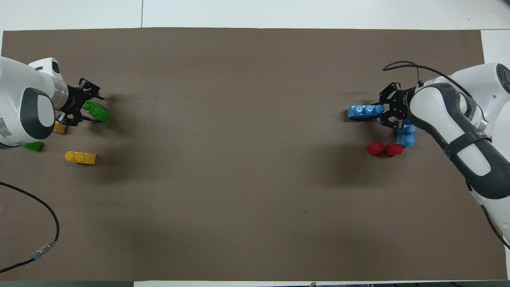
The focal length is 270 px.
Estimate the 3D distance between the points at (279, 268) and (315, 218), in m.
0.18
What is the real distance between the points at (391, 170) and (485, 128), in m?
0.33
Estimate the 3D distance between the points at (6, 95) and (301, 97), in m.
0.72
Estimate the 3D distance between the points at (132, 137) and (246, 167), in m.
0.37
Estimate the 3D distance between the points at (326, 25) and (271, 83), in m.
0.27
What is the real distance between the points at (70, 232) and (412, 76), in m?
1.17
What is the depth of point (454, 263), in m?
0.81
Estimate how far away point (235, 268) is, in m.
0.81
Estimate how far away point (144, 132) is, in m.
0.86
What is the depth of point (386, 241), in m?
0.82
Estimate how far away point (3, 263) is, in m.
0.81
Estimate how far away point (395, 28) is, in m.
0.90
